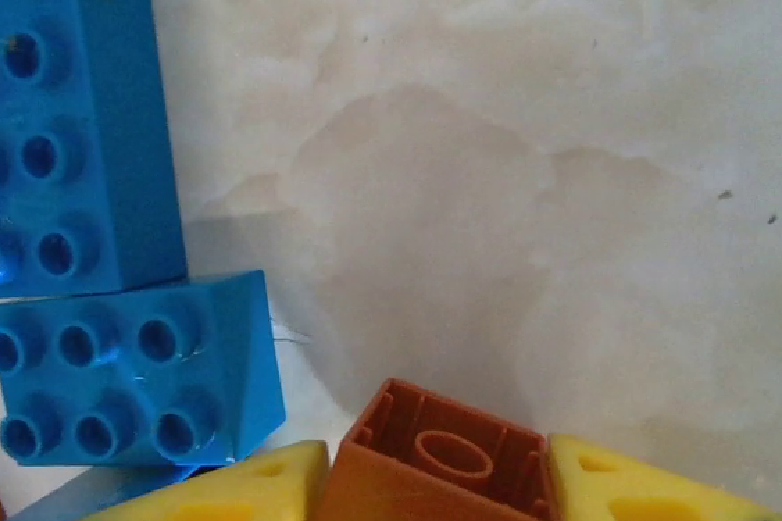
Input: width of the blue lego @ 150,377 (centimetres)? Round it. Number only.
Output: 3
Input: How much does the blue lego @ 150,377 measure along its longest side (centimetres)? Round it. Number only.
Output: 5
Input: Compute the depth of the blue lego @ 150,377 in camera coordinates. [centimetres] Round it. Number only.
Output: 9
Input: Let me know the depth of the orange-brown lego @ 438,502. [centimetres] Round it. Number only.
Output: 7
